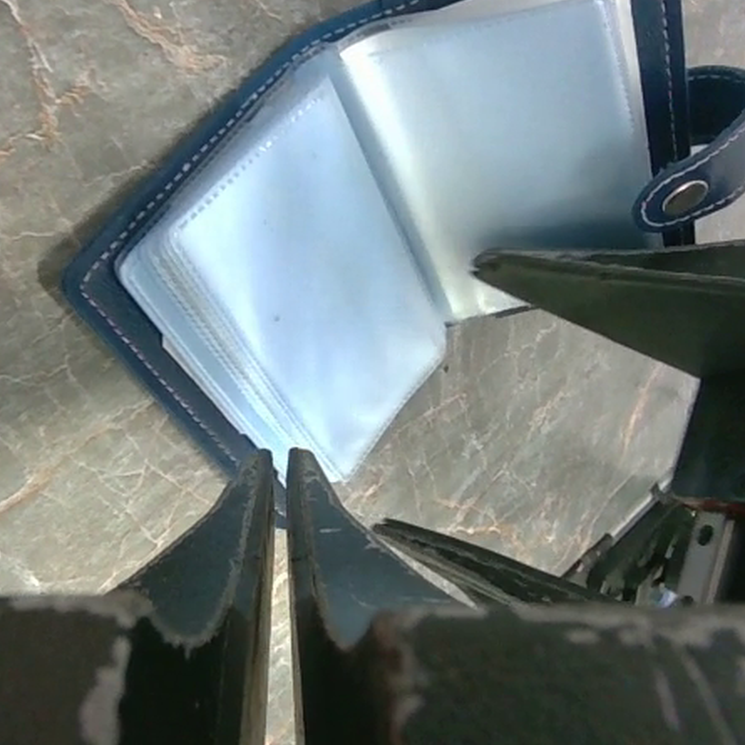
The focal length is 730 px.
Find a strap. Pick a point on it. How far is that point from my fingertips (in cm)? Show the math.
Where the fingertips would meet: pixel (278, 466), depth ≈ 14.9 cm
Strap: pixel (707, 179), depth ≈ 15.5 cm
Ahead = object depth − fingertip depth = 15.5 − 14.9 = 0.6 cm
Right of the fingertips ≈ 9.3 cm
Down from the fingertips ≈ -6.1 cm
Straight-line distance = √(ahead² + right² + down²) = √(0.6² + 9.3² + (-6.1)²) = 11.1 cm
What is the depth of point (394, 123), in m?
0.174
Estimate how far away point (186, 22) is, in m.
0.147
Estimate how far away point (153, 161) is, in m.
0.152
